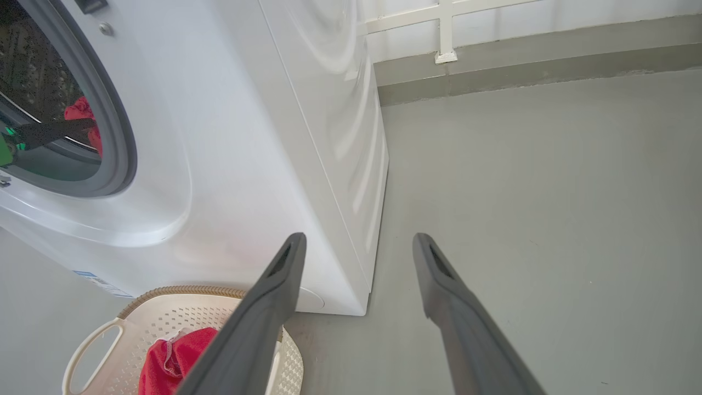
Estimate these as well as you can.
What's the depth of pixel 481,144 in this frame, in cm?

Approx. 68.9 centimeters.

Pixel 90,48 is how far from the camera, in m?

Approx. 0.196 meters.

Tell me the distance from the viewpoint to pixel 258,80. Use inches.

Approx. 7.2 inches.

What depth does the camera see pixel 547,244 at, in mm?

Approx. 452 millimeters.

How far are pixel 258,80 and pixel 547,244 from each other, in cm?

Approx. 50.8 centimeters.

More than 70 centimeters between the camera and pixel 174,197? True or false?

False.

